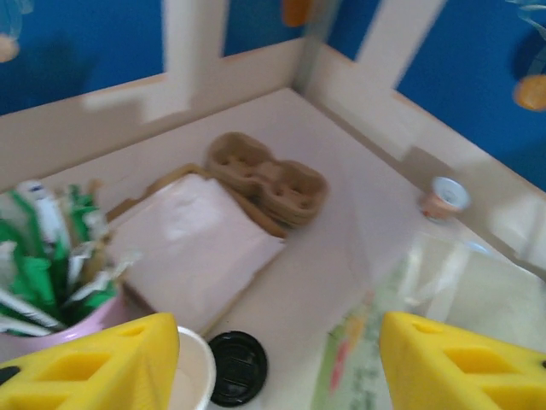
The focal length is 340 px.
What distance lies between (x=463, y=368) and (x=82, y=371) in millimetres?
82

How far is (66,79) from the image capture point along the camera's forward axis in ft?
1.571

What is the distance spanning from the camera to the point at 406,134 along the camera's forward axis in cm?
77.6

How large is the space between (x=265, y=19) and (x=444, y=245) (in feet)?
1.928

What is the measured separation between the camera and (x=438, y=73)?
671mm

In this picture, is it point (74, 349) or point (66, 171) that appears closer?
point (74, 349)

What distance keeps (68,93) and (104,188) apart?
155 millimetres

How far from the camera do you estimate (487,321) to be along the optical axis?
1.123 ft

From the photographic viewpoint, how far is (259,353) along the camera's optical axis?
43.3cm

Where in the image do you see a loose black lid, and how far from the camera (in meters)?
(237, 368), 0.431 meters

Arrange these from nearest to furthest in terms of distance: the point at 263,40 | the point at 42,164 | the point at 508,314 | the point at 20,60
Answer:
the point at 508,314
the point at 20,60
the point at 42,164
the point at 263,40

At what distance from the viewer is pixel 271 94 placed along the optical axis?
84.8cm

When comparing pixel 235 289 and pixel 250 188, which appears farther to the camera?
pixel 250 188

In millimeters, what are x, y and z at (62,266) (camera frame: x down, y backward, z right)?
(56, -299, -190)

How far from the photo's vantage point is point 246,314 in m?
0.487

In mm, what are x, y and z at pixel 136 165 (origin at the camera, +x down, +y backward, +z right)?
(-71, -608, -248)

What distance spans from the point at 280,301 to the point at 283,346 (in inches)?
2.62

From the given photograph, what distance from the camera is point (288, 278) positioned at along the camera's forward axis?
53.9cm
